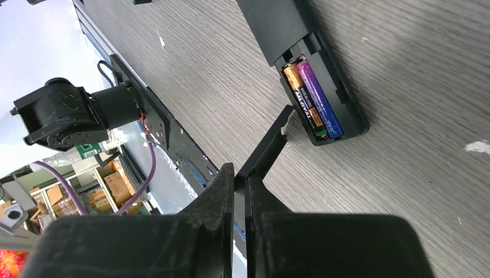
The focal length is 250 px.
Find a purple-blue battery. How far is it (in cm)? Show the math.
Position in the image: (327, 115)
Endpoints: (301, 62), (338, 137)
Apparent size = √((338 − 301)² + (137 − 62)²) = 84 px
Actual size ≈ 4.3 cm
Depth = focal length × actual size ÷ apparent size = 250 × 4.3 ÷ 84 = 12.8 cm
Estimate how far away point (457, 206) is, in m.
0.11
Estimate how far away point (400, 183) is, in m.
0.12
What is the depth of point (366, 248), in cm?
3.1
